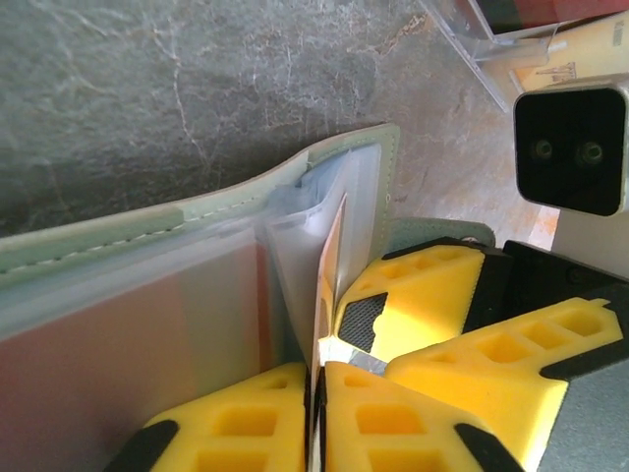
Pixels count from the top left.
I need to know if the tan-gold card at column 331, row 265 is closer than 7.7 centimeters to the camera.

No.

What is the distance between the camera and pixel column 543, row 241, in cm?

Roughly 64.0 centimeters.

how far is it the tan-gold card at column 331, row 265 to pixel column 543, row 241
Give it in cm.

Roughly 64.7 centimeters.

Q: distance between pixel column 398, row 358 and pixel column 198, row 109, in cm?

Roughly 7.6 centimeters.

